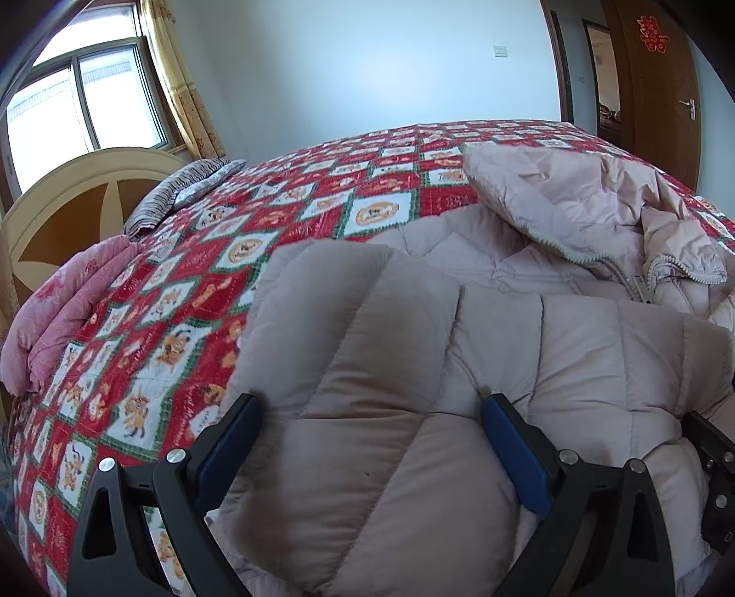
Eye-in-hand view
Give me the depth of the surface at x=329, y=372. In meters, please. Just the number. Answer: 0.110
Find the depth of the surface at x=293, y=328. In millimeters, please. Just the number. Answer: 118
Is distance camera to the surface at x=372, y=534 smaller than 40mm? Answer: no
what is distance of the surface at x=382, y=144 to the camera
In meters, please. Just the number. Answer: 0.712
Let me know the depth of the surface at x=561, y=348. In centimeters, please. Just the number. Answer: 11.0
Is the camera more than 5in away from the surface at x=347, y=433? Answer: no
